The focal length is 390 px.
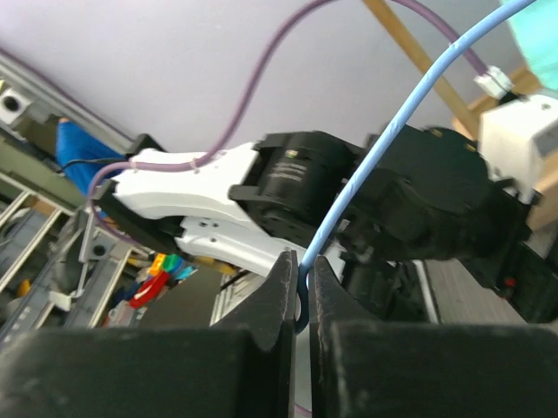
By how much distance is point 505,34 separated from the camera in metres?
0.56

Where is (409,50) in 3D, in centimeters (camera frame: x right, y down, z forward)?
(14.4, -17.4, 41.6)

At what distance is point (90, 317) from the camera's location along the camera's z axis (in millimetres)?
3252

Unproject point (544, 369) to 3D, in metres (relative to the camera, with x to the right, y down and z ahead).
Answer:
(0.022, 0.013, 0.030)

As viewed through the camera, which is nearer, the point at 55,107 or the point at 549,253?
the point at 549,253

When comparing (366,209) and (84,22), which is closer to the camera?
(366,209)

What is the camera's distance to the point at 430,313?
1.631 feet

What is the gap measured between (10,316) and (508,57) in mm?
3325

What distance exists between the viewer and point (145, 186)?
379 mm

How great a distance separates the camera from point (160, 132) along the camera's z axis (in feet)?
2.32

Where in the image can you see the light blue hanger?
[409, 107]

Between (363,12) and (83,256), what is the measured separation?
1.755ft

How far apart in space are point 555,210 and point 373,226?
12.10 inches

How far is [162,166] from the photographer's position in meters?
0.37

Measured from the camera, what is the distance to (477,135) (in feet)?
1.65

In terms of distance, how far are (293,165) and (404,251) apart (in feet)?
0.33

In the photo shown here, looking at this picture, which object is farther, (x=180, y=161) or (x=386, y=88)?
(x=386, y=88)

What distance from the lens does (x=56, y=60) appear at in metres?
0.64
